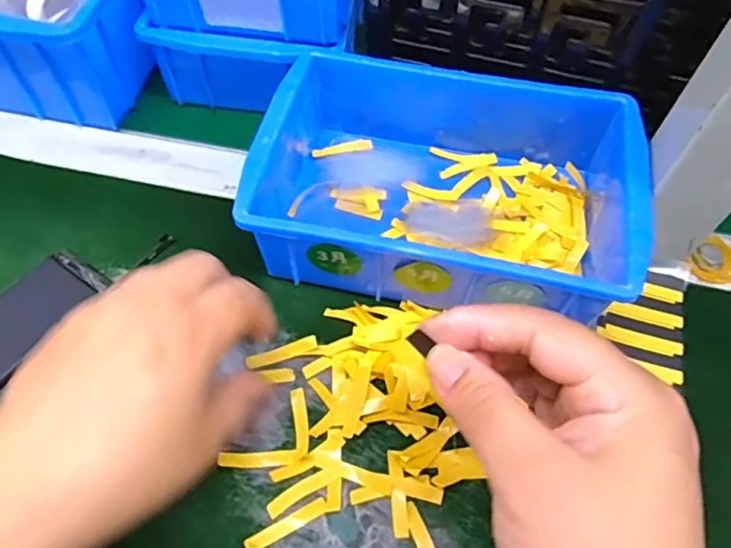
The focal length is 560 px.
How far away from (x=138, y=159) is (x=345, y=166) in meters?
0.139

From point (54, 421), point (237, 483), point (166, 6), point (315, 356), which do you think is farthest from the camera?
point (166, 6)

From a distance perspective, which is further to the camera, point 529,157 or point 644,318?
point 529,157

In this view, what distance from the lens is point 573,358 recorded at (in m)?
0.169

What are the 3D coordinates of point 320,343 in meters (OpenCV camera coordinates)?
(-0.024, 0.037, 0.297)

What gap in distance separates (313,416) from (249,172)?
12.7 centimetres

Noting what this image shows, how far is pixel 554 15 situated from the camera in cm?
29.1

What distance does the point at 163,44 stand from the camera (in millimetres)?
351

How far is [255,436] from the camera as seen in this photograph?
0.903ft

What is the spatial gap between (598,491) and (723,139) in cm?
17.7

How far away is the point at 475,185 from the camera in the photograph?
0.347m

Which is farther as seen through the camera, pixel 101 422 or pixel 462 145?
pixel 462 145

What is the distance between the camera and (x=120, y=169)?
0.368m

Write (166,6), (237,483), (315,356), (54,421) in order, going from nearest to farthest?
(54,421) → (237,483) → (315,356) → (166,6)

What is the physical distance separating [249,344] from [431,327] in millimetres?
141

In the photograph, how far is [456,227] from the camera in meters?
0.333

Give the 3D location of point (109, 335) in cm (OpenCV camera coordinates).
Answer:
(-9.0, 2.2, 19.7)

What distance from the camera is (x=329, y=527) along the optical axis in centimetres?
25.4

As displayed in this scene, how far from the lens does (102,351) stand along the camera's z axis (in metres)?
0.194

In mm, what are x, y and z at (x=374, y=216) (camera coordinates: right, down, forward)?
(6, -35, 340)

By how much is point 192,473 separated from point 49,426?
0.170ft

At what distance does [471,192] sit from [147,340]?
218 millimetres

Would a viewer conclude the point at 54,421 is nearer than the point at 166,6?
Yes
